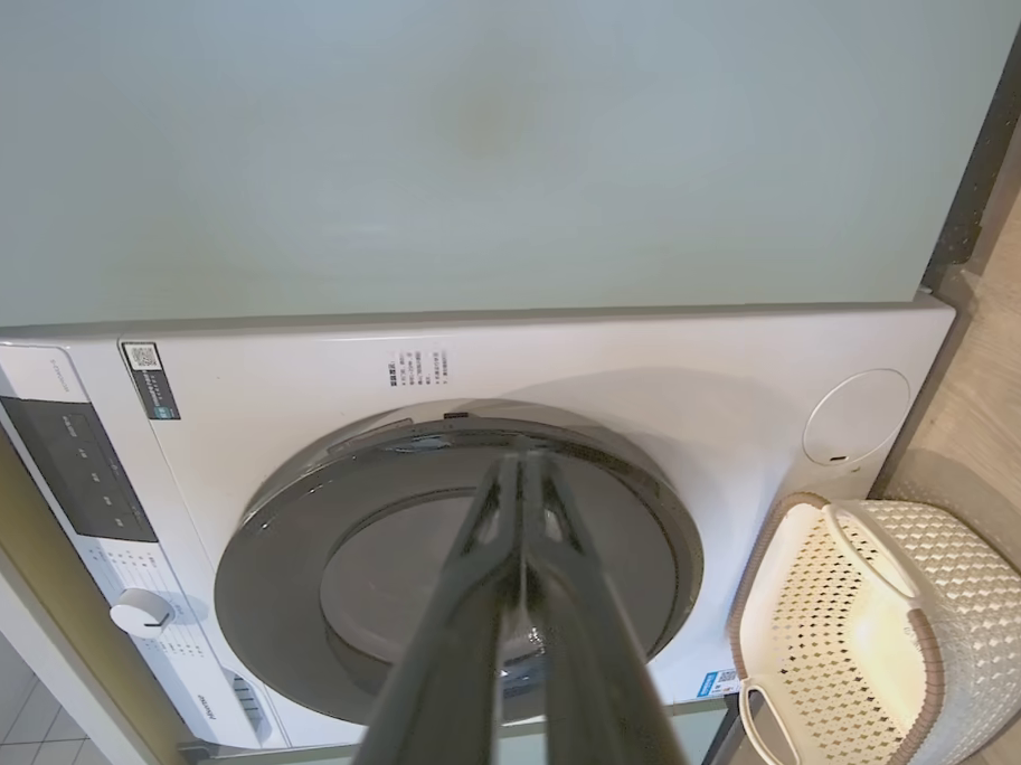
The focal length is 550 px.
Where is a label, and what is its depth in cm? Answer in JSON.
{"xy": [144, 361], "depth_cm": 37.8}
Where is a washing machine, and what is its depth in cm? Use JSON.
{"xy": [258, 454], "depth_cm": 43.9}
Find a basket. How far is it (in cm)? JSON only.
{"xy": [895, 635], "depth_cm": 58.8}
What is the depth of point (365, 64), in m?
0.314
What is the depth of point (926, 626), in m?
0.382
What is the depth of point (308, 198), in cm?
34.6
